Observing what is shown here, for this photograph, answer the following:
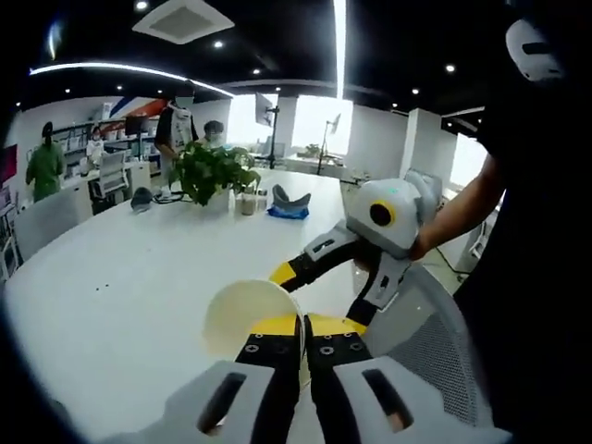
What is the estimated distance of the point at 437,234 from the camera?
0.25m

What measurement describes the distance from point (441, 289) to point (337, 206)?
84.3 centimetres

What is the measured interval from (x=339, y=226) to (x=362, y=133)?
18.410 feet

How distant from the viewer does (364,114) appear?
4806mm

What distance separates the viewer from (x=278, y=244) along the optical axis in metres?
0.63

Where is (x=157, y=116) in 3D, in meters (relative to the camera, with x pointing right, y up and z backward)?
(-4.117, 3.029, -3.910)

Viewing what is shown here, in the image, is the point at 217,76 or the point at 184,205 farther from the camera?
the point at 217,76

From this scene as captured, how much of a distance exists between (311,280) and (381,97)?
5.71 metres

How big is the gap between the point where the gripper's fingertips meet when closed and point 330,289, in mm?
365

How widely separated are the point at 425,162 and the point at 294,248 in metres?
5.15

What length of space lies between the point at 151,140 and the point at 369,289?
19.964 ft

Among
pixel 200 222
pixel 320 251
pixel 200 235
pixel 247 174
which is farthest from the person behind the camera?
pixel 247 174

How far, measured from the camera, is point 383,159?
5.01 m

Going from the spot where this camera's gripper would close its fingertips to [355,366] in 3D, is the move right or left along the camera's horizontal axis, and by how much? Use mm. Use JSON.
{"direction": "right", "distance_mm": 22}

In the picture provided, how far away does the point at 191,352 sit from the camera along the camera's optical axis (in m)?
0.25

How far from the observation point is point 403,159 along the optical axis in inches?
186.97

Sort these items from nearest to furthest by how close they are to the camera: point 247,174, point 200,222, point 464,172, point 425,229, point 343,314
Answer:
1. point 425,229
2. point 343,314
3. point 200,222
4. point 247,174
5. point 464,172

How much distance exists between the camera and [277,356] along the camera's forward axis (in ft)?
0.22

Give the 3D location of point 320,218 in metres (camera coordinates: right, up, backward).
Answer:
(0.090, 0.011, -0.876)

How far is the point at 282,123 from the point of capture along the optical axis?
5.24 metres

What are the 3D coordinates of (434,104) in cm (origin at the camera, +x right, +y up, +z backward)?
(344.6, 301.5, -348.1)

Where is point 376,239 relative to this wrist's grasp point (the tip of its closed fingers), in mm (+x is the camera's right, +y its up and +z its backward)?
(81, 32, -68)

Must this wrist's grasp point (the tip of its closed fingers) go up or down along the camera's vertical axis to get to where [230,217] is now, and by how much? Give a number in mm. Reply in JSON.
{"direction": "up", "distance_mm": 64}

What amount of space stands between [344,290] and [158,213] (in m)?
0.83

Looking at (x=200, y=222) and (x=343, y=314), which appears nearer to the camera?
(x=343, y=314)

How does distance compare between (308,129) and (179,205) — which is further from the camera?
(308,129)

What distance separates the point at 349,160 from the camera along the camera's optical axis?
5.22 metres
